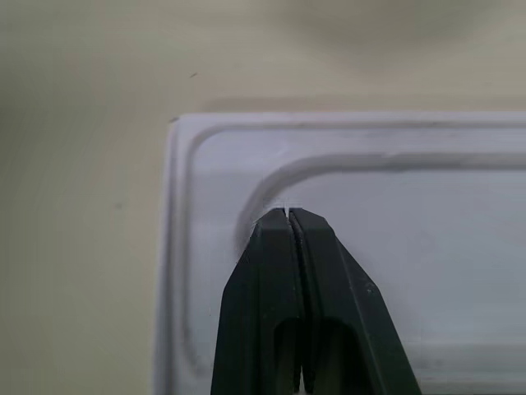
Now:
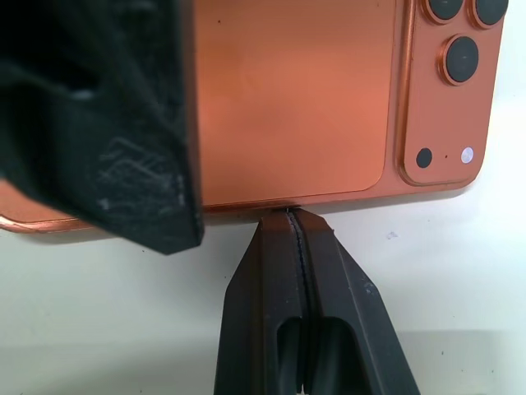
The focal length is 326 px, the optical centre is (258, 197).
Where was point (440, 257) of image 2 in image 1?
out of view
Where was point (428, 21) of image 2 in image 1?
out of view
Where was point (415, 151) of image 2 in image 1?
out of view
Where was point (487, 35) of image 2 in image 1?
out of view
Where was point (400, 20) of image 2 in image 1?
out of view
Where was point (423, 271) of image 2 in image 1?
out of view
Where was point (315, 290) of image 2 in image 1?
on the gripper
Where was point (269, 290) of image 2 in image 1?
on the gripper
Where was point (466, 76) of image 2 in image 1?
out of view
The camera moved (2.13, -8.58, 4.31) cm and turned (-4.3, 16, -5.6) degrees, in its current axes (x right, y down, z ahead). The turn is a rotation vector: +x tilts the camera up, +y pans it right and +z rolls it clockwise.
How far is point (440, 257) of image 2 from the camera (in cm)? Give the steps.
In image 1: out of view, so can't triangulate
Depth: about 12.3 cm
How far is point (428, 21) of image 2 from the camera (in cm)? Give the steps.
In image 1: out of view, so can't triangulate
Depth: about 9.4 cm
